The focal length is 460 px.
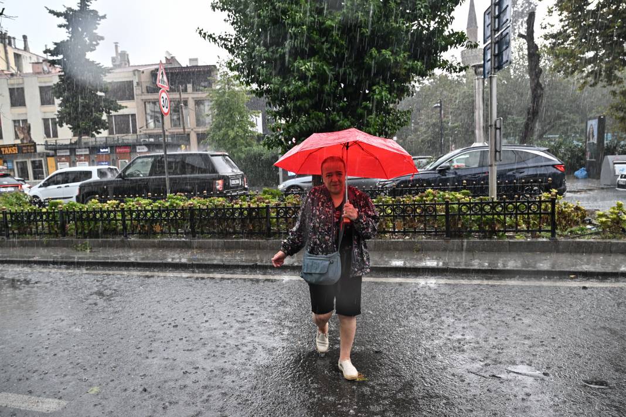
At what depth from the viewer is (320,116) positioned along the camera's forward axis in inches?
362

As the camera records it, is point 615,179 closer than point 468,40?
No

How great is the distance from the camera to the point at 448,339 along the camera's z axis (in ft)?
13.9

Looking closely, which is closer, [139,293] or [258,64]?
[139,293]

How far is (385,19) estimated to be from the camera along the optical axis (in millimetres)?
8953

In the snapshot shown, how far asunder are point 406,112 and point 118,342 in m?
8.12

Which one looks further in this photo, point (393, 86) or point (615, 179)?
point (615, 179)

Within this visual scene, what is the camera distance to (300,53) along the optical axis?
915 cm

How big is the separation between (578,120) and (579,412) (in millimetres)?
47745

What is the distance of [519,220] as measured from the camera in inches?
314

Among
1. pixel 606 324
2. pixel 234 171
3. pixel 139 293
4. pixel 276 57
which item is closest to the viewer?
pixel 606 324

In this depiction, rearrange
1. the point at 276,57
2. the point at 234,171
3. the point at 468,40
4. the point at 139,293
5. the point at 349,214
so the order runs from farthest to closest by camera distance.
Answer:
the point at 234,171 → the point at 468,40 → the point at 276,57 → the point at 139,293 → the point at 349,214

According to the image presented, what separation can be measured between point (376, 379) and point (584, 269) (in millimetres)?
4079

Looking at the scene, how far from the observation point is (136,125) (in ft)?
157

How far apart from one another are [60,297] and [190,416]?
12.6 feet

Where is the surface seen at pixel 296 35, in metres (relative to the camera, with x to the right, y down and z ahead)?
(-0.31, -3.32, 8.82)

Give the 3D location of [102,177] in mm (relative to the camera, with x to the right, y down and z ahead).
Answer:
(-8400, -1230, 18375)

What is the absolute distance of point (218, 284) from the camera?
6.34 metres

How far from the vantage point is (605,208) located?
12.0 meters

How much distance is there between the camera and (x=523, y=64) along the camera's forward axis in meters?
44.2

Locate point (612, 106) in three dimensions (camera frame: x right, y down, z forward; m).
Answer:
(14.12, -4.82, 21.66)

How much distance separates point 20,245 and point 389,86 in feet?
28.1

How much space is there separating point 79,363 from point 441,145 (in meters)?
32.0
